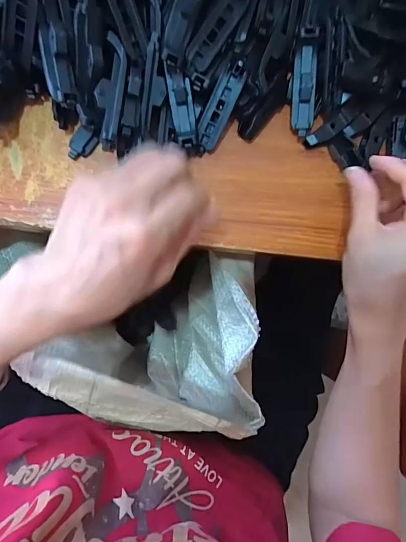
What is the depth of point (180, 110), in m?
0.262
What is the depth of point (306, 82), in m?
0.278
